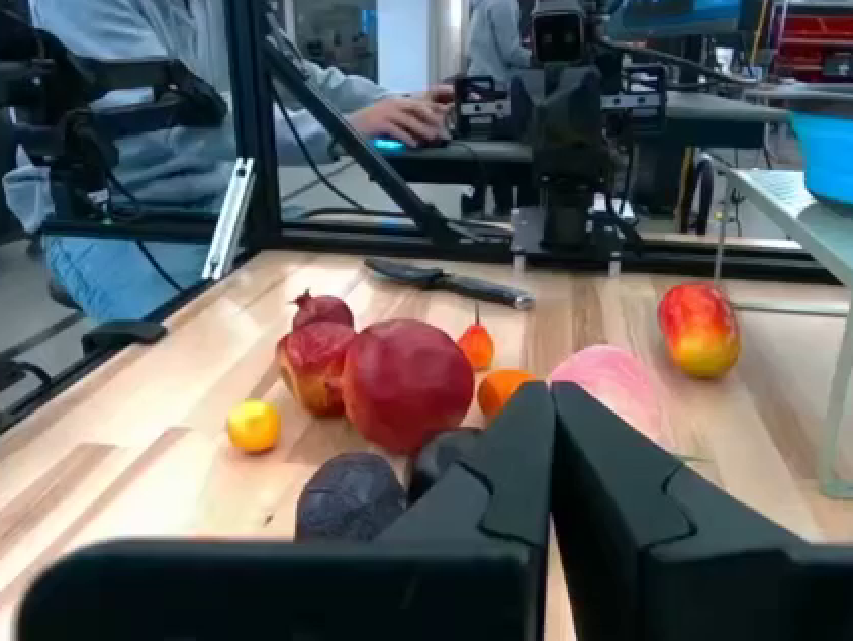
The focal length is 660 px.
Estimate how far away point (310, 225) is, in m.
0.815
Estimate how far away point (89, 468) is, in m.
0.383
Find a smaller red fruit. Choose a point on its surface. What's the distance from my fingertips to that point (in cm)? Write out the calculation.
Where the fingertips would meet: at (553, 410), depth ≈ 10.9 cm
Smaller red fruit: at (314, 344), depth ≈ 43.2 cm
Ahead = object depth - fingertip depth = 43.2 - 10.9 = 32.3 cm
Right of the fingertips ≈ -12.5 cm
Down from the fingertips ≈ 1.2 cm
Straight-line distance = √(ahead² + right² + down²) = √(32.3² + (-12.5)² + 1.2²) = 34.7 cm
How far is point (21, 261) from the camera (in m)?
3.045
